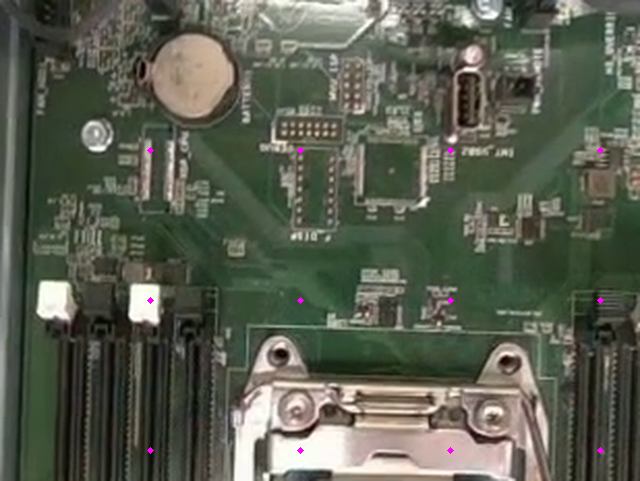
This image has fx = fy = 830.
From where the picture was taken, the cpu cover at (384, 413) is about 19.3cm away.
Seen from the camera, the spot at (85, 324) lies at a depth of 19.2cm.
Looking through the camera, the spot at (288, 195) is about 20.2cm away.
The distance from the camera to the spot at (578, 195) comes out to 20.0cm.
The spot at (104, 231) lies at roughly 20.3cm from the camera.
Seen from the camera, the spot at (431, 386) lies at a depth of 19.4cm.
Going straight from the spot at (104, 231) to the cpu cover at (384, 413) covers 8.1cm.
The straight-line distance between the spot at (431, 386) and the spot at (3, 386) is 10.1cm.
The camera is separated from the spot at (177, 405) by 19.8cm.
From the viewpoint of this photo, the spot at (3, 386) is 19.5cm away.
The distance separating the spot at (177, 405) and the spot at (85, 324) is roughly 2.9cm.
